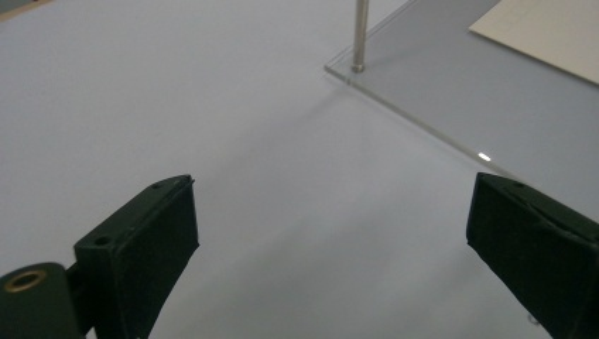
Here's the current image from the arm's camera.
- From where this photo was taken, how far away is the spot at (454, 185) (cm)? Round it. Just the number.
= 14
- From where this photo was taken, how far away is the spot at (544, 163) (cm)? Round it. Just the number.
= 14
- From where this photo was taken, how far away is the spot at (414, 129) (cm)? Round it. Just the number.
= 16
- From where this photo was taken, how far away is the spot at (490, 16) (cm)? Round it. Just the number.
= 20
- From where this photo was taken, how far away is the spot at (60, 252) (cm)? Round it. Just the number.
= 15
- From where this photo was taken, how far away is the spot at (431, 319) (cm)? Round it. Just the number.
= 12
